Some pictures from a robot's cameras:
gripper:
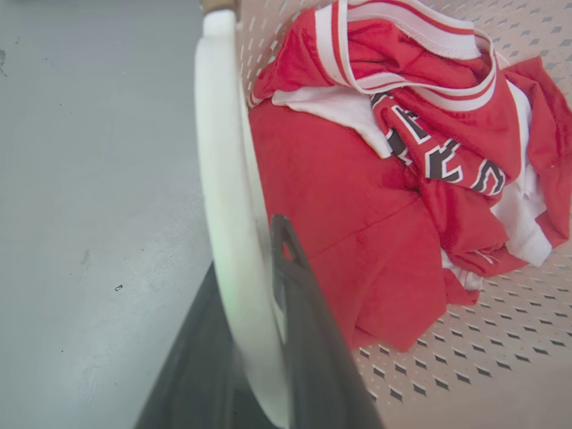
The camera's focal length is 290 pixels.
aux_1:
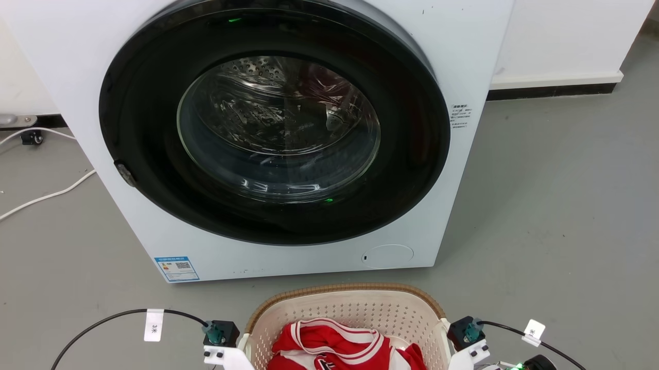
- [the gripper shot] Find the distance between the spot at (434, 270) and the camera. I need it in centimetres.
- 22.5 cm
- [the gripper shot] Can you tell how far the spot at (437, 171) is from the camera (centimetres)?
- 21.4 cm
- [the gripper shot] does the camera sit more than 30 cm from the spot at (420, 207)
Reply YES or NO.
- NO
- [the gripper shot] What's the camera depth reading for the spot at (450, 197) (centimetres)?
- 22.4 cm
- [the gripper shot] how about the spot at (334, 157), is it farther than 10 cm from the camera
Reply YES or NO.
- YES
